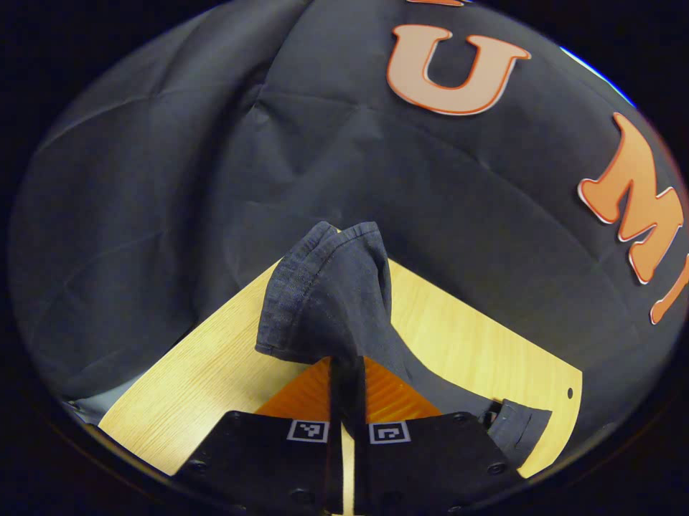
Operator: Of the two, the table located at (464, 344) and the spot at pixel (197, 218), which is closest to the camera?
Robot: table located at (464, 344)
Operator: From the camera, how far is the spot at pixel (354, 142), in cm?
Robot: 40.4
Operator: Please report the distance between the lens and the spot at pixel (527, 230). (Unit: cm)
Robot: 33.9
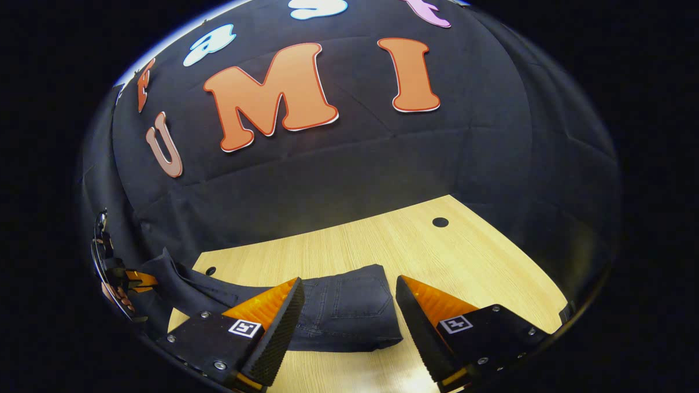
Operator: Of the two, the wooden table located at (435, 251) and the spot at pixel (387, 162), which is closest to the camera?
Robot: wooden table located at (435, 251)
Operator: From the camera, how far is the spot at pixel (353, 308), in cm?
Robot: 32.1
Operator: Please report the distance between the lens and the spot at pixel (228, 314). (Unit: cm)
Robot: 7.1
